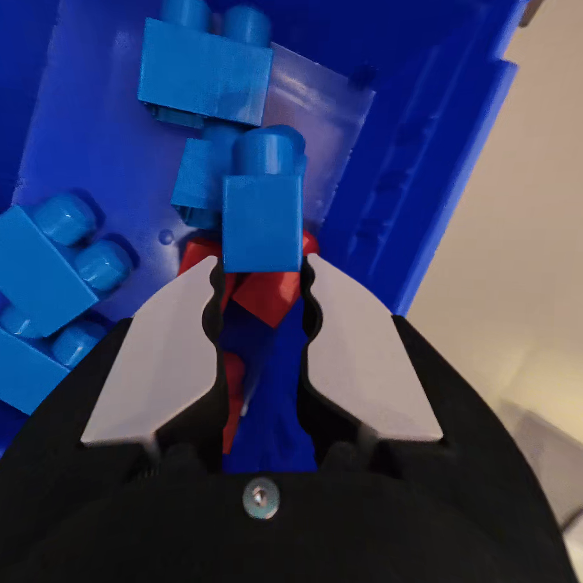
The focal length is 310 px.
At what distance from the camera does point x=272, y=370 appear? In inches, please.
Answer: The depth is 8.2 in.
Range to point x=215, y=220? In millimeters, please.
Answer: It's 177 mm away.
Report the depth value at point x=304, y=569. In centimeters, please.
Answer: It's about 4.5 cm away.
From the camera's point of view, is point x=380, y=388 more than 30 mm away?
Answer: Yes.
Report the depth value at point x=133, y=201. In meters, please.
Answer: I'd say 0.185 m.
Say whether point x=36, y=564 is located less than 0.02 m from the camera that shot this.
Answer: No.
